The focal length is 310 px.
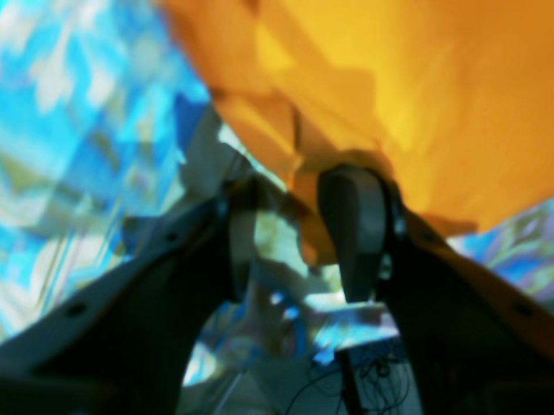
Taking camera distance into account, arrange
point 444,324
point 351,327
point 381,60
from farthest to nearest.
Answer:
point 351,327
point 381,60
point 444,324

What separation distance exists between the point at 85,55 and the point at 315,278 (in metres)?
0.110

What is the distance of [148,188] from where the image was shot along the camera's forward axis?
118 millimetres

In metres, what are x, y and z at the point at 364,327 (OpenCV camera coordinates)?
(0.040, 0.055, 0.138)

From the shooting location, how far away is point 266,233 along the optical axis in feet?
0.402

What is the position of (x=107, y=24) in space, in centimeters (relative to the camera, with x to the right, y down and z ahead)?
(-5.0, -5.4, 9.8)

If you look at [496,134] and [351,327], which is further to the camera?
[351,327]

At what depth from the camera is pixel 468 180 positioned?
0.363ft

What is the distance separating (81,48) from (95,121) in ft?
0.071

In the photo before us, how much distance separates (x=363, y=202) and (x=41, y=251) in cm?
12.5

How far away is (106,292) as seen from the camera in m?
0.069

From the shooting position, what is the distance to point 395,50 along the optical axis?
0.096m

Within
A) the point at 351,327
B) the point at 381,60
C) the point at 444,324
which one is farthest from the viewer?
the point at 351,327

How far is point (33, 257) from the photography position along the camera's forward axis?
0.131 meters

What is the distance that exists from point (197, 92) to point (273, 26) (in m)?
0.031

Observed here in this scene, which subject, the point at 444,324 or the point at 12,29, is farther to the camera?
the point at 12,29

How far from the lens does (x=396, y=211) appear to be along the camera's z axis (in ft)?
0.268

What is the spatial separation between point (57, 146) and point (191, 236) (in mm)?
64

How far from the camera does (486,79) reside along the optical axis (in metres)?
0.097

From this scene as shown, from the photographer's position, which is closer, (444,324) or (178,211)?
(444,324)

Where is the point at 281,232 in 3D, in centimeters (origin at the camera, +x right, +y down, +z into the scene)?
(0.2, 1.0, 12.2)

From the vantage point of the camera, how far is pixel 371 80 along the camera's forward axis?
99 mm

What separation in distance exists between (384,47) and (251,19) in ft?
0.136
